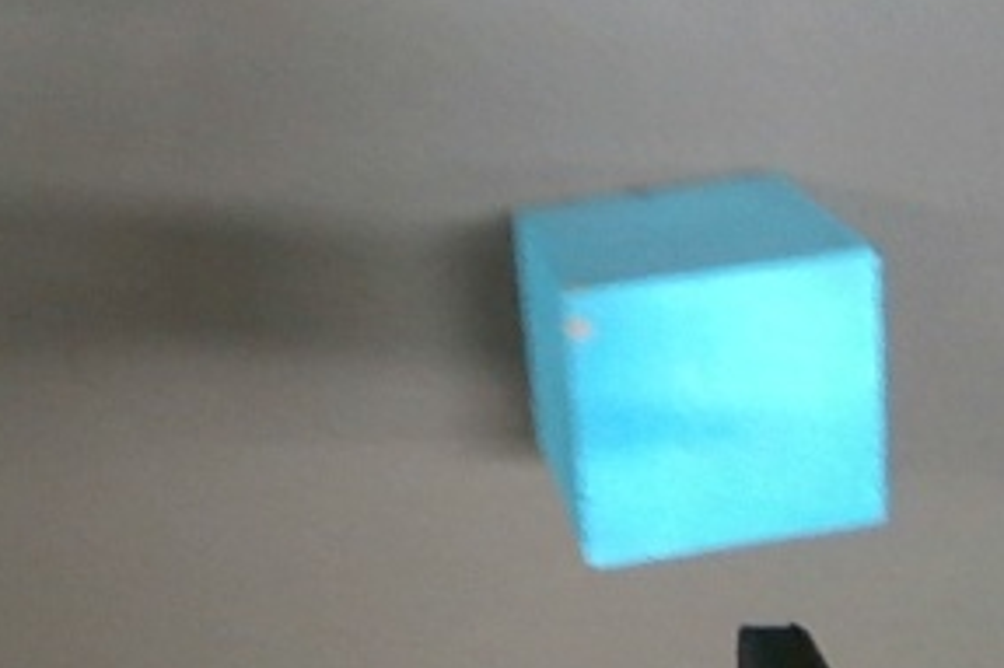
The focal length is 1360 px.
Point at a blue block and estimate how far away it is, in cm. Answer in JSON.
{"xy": [708, 313], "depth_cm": 25.7}
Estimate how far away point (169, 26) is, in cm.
29.0
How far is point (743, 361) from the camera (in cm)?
26.0
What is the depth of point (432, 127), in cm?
30.1
